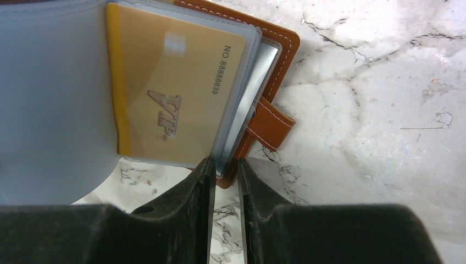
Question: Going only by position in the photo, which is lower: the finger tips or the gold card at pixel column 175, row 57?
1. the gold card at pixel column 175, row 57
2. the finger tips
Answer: 2

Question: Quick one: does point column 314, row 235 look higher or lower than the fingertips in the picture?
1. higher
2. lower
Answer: 2

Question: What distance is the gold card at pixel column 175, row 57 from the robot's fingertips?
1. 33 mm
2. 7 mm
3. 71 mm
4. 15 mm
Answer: 3

